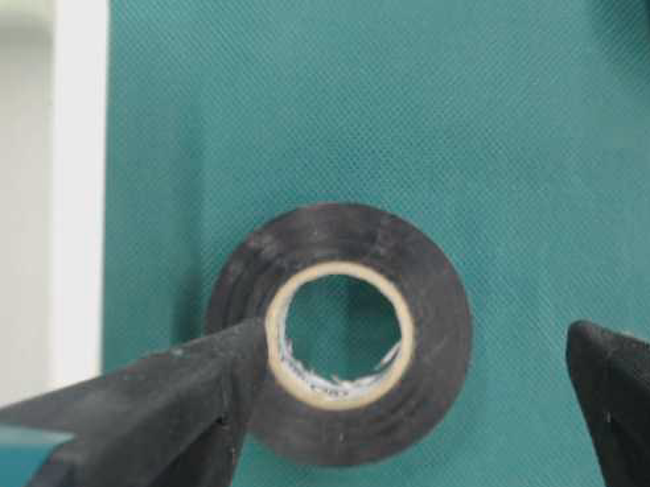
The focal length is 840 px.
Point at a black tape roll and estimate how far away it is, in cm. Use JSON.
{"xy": [315, 421], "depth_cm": 21.4}
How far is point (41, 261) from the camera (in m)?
0.227
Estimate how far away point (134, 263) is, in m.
0.228
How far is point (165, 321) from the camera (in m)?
0.230
